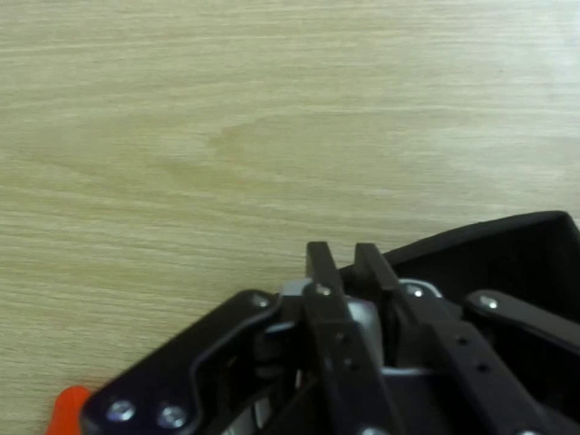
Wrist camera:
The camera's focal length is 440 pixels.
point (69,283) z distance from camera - 25.3 centimetres
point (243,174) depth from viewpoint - 25.5 centimetres
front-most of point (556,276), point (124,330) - Point (556,276)
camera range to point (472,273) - 23.5 centimetres
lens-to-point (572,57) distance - 25.6 centimetres
